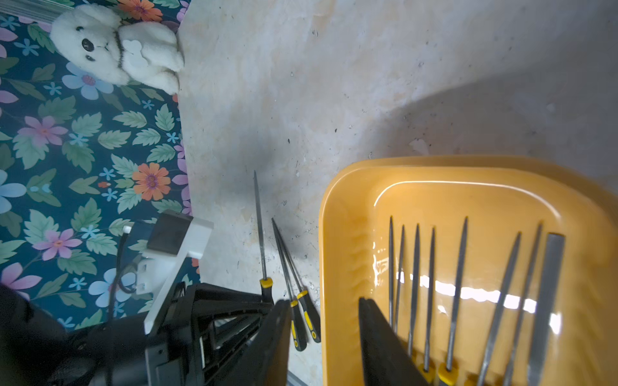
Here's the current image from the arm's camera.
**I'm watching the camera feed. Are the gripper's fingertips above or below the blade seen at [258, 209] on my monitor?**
below

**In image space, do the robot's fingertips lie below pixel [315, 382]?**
no

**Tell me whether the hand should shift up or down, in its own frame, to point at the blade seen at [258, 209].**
down

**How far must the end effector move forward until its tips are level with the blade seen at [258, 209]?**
25.2cm

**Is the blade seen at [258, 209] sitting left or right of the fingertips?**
left

